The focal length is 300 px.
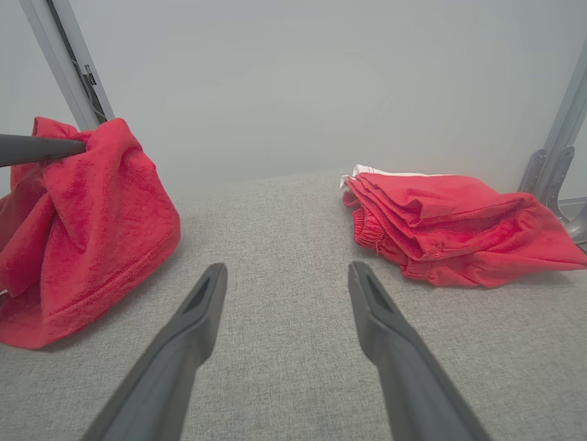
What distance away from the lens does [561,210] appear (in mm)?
791

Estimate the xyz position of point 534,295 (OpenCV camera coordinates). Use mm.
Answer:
(174, 54, 214)

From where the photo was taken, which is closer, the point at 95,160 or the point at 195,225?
the point at 95,160

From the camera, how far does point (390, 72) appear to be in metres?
0.627

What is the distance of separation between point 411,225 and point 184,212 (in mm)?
246

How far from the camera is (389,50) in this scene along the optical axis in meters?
0.606

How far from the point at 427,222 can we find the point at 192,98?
553 mm

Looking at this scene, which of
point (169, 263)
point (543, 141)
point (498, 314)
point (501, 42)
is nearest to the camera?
point (498, 314)

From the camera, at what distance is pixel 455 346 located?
0.183 m

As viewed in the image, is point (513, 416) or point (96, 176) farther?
point (96, 176)

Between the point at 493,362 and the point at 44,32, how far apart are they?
2.533 feet

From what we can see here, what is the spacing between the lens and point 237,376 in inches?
6.77

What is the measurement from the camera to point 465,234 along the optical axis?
22.0 cm

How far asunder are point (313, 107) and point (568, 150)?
0.612m

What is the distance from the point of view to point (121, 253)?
0.214m

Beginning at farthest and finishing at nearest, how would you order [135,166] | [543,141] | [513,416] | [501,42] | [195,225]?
1. [543,141]
2. [501,42]
3. [195,225]
4. [135,166]
5. [513,416]

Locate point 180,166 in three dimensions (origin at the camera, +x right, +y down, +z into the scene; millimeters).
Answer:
(-255, -121, 684)

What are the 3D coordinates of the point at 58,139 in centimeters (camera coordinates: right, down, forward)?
(-15.9, -5.5, 20.0)

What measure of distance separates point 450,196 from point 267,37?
0.467m

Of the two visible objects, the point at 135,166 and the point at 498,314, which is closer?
the point at 498,314

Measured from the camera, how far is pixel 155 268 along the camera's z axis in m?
0.235

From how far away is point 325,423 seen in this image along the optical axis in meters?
0.150

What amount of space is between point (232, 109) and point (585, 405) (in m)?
0.646
